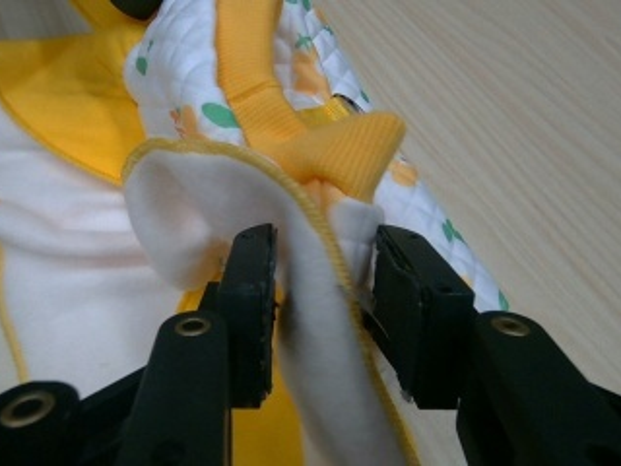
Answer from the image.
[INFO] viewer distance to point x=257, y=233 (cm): 8.9
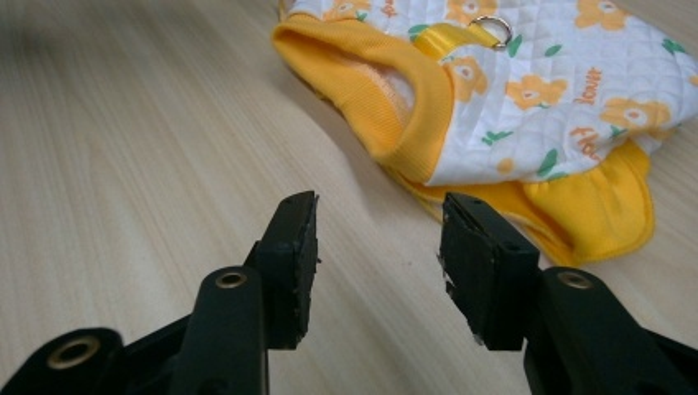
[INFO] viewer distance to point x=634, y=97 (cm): 16.2
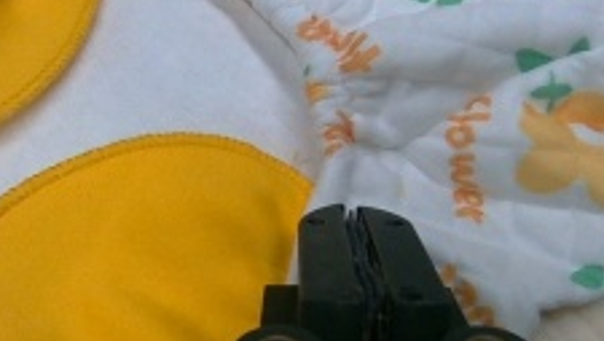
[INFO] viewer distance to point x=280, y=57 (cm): 12.2
